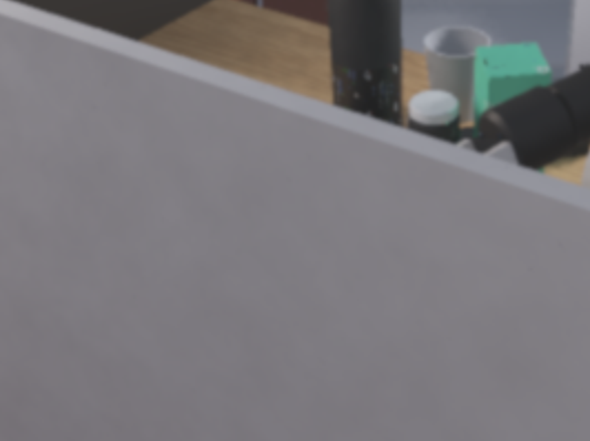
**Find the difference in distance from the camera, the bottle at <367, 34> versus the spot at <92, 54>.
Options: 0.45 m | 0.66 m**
0.45 m

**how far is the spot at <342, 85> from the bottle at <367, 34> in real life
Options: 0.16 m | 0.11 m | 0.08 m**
0.08 m

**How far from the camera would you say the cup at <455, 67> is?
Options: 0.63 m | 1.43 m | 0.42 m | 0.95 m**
1.43 m

